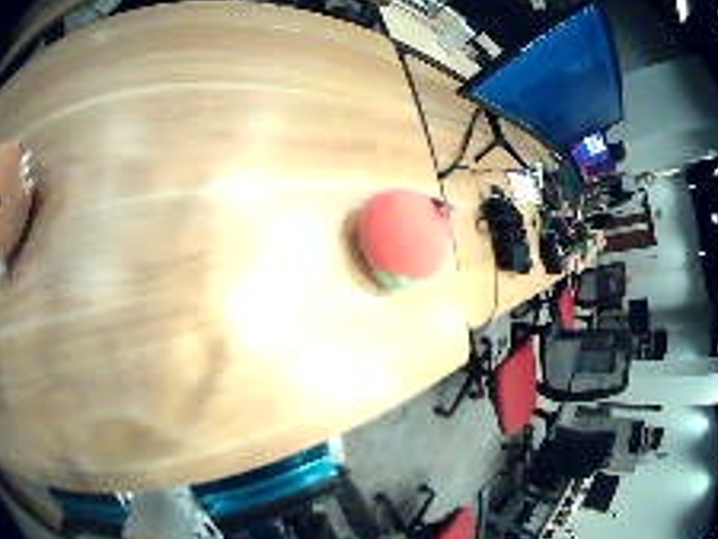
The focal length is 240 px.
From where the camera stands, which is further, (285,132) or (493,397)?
(493,397)

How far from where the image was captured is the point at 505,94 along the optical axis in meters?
0.399

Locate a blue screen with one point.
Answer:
[550,68]

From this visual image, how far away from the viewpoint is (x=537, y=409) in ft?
3.384

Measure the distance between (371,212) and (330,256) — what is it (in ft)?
0.257

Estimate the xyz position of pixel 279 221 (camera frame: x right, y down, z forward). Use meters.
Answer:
(-0.095, -0.056, 0.273)

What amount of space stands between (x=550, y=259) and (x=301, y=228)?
2.931ft

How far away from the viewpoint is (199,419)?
0.667 ft

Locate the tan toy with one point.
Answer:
(7, 208)

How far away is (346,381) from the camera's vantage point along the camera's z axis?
0.291 metres

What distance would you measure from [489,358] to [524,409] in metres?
0.360

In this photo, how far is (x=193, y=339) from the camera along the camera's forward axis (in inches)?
8.48

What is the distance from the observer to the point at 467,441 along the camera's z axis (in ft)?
4.624

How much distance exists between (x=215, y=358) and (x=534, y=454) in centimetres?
288.9

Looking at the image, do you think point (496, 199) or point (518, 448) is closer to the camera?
point (496, 199)

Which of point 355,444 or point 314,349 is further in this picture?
point 355,444

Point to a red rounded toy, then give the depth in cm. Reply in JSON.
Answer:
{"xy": [403, 234], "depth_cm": 25.6}

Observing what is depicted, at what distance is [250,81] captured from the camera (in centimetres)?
26.5

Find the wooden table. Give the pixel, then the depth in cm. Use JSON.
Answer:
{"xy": [193, 266], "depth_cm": 22.3}

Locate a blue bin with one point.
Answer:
[272, 483]

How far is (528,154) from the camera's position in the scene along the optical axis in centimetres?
84.9

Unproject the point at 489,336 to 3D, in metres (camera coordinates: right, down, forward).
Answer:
(0.987, 0.515, 1.625)
